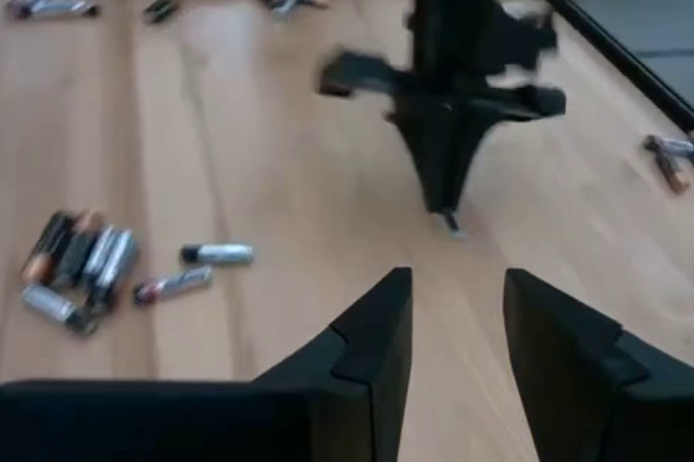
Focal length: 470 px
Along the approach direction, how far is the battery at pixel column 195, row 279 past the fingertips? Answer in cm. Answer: 15.7 cm forward.
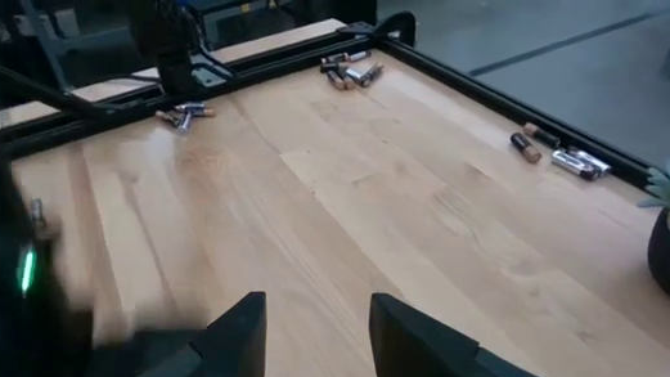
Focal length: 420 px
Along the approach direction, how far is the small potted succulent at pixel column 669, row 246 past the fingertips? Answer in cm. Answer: 20.7 cm forward.
